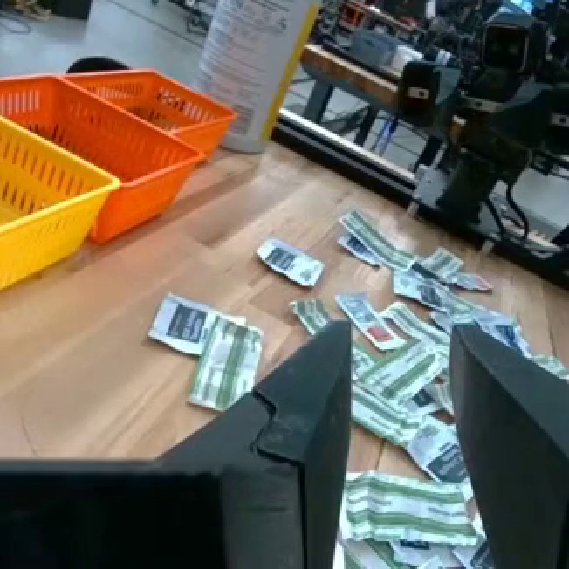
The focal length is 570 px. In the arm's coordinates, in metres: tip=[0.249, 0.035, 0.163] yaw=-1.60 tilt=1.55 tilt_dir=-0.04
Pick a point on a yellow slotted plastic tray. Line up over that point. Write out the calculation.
Yellow slotted plastic tray: pixel (6, 196)
Going straight down, the gripper lands: below the image
Error right in the image ≈ -0.207 m
Error up in the image ≈ 0.274 m
Image right, in the arm's axes = (cos(yaw), sin(yaw)) = (cos(-1.60), sin(-1.60)) = (-0.029, -1.000)
Image up, in the arm's axes = (-sin(yaw), cos(yaw)) = (1.000, -0.029)
Move = error right × image right + error up × image up = -0.207 × (-0.029, -1.000) + 0.274 × (1.000, -0.029) = (0.280, 0.199) m
Target = tip + move = (0.249, 0.035) + (0.280, 0.199) = (0.529, 0.234) m
Length of the move = √(0.280² + 0.199²) = 0.344 m
Already lined up (within 0.02 m)? 0.344 ≥ 0.02, so no
